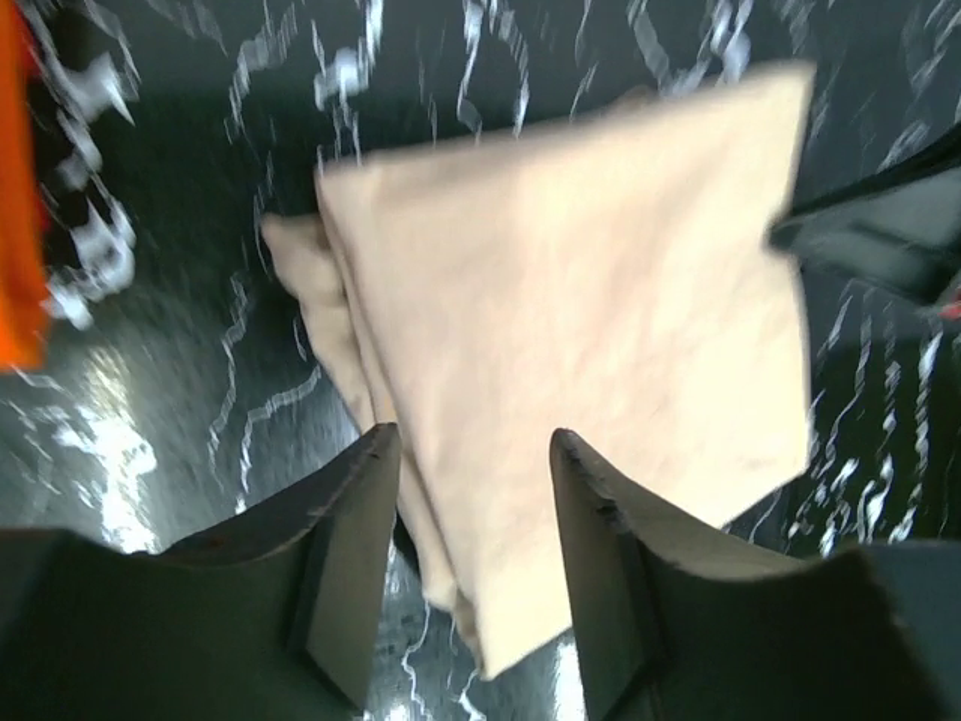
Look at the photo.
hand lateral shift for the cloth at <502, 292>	9 mm right
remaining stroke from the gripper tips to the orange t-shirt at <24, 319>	17 mm
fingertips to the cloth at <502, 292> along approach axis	92 mm
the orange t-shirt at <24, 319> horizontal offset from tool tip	109 mm left
